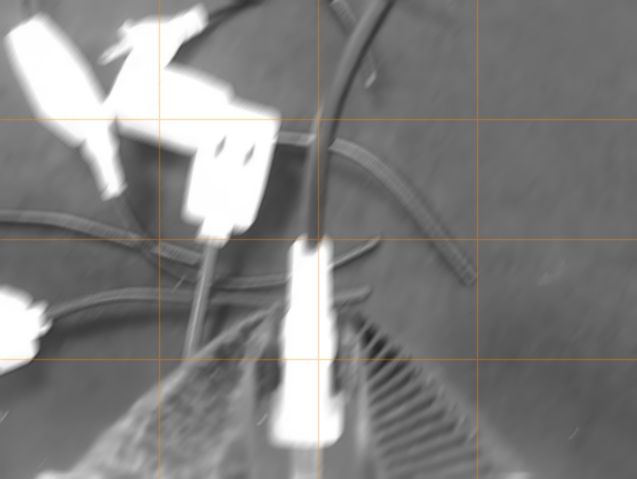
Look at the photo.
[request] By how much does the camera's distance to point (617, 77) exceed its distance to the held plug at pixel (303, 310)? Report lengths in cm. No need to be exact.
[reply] Approx. 14 centimetres.
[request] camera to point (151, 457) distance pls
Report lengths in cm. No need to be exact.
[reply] Approx. 9 centimetres.
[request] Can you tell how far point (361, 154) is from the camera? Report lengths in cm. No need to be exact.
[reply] Approx. 25 centimetres.
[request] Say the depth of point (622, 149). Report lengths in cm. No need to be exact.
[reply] Approx. 25 centimetres.
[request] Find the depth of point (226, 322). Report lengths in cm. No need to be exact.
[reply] Approx. 23 centimetres.
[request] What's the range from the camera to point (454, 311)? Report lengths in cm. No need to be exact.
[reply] Approx. 23 centimetres.
